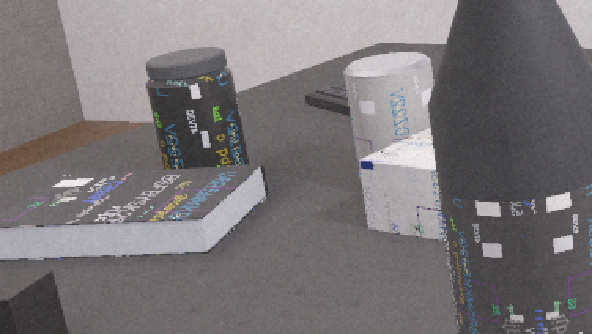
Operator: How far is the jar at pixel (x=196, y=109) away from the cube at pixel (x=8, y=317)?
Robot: around 352 mm
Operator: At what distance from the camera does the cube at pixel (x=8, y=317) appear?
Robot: around 772 mm
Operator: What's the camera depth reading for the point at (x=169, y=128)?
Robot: around 1090 mm
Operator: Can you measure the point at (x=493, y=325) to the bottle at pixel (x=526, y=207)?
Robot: around 58 mm
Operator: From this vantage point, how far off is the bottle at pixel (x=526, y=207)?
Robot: around 479 mm
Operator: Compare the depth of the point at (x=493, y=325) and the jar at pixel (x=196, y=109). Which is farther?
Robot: the jar at pixel (x=196, y=109)
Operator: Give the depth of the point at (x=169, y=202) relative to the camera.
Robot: around 980 mm
